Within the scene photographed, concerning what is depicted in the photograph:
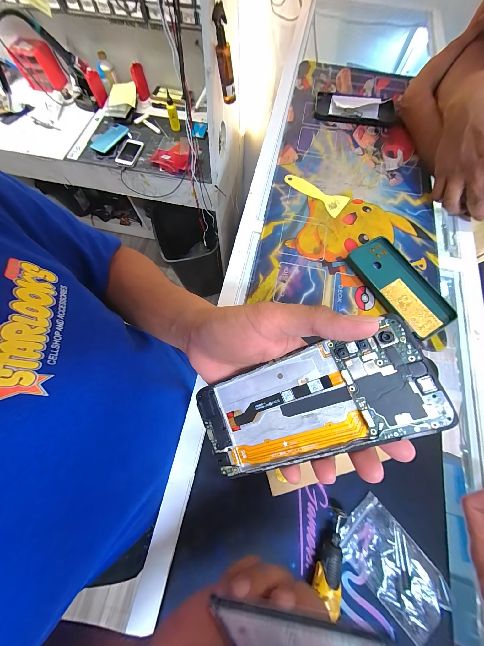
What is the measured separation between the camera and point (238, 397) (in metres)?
0.173

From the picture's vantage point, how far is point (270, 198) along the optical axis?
0.394m

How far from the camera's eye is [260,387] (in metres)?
0.166

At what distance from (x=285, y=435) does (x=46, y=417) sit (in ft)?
0.516

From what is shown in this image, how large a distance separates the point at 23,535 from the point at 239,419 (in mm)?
138

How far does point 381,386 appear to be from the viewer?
0.132 meters

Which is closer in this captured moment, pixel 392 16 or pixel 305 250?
pixel 305 250

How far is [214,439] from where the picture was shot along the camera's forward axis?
174 millimetres

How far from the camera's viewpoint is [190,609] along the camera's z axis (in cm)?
15.4

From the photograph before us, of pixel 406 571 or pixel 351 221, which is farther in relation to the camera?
pixel 351 221

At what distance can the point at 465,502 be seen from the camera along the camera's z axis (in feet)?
0.768

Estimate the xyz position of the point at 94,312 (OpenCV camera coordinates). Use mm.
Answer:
(-128, -9, 181)

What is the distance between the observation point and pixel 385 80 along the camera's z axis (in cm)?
48.1

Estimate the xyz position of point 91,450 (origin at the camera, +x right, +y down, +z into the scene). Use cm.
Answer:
(-11.2, 9.5, 15.5)

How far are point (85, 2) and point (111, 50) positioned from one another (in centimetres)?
15.1

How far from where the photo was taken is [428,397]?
0.124 meters

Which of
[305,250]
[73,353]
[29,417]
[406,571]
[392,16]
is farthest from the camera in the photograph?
[392,16]

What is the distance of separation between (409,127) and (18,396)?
714 mm

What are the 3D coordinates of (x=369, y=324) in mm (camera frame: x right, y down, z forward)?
(70, 1, 114)

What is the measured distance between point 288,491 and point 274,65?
1411 millimetres

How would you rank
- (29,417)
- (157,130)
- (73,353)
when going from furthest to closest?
(157,130)
(73,353)
(29,417)

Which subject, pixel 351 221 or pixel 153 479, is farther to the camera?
pixel 351 221

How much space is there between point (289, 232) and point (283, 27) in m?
0.890
